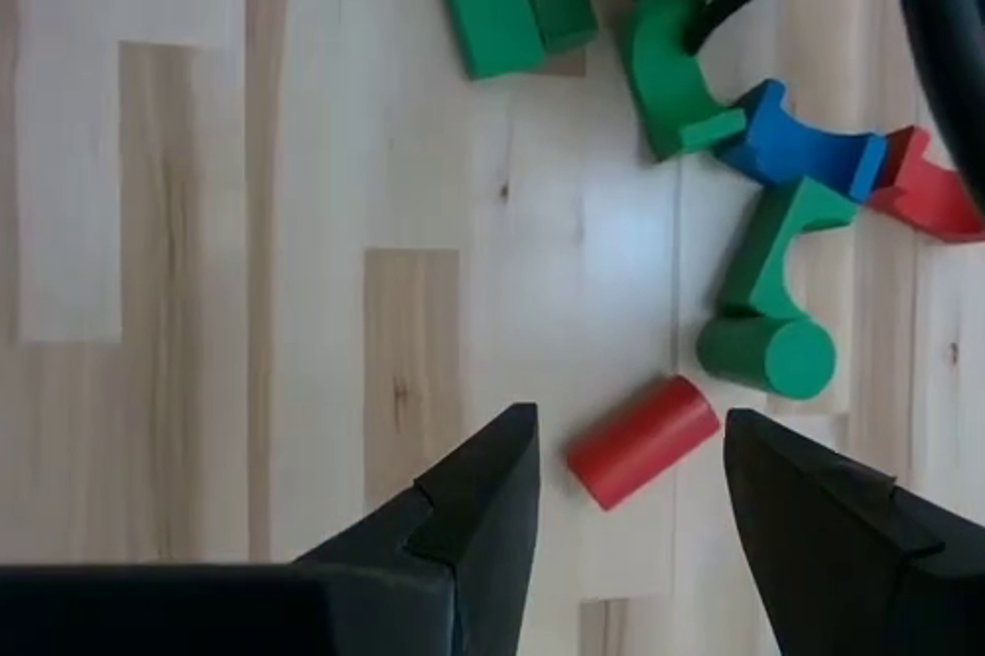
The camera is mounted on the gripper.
Q1. In a mirror-image copy of this photo, is the red bar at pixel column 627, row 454 to the left or right of the green block at pixel column 800, row 207?
(1) left
(2) right
A1. (2) right

Q2. Suppose a gust pushed the red bar rightward in the camera's view. Would that bring it nearer to the green block at pixel column 800, row 207 side to side?
(1) yes
(2) no
A2. (1) yes

Q3. For the longest reach from an image edge to the green cylinder at pixel column 771, row 355, should the arm enter from the right or left edge?
(1) left
(2) right
A3. (1) left

